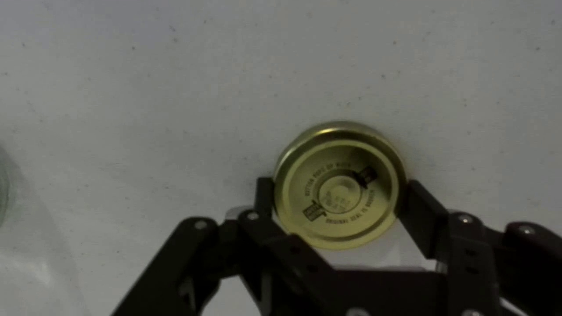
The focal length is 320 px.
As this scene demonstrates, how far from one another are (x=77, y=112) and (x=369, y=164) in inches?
5.29

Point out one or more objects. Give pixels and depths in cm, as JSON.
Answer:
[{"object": "lid", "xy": [340, 187], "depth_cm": 15.0}]

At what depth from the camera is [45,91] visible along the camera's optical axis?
142 millimetres

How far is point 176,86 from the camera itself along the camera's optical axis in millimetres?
140

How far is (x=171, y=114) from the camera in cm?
14.5

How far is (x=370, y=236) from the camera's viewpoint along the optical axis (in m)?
0.158

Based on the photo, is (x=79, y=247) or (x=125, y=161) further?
(x=79, y=247)

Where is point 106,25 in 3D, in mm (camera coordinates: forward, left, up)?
(130, 71, 54)

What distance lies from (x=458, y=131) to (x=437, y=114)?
0.044 feet

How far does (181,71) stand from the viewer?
0.450ft

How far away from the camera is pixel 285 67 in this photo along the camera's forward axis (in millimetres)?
136

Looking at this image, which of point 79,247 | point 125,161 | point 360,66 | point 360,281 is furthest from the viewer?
point 79,247

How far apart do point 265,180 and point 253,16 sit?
0.072 metres

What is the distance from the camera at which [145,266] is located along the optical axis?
0.597 ft

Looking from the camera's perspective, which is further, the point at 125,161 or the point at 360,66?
the point at 125,161

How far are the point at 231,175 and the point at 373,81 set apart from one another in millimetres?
78

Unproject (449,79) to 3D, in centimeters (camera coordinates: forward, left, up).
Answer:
(13.7, -7.1, 3.4)

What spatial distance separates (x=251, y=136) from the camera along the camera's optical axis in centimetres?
14.9
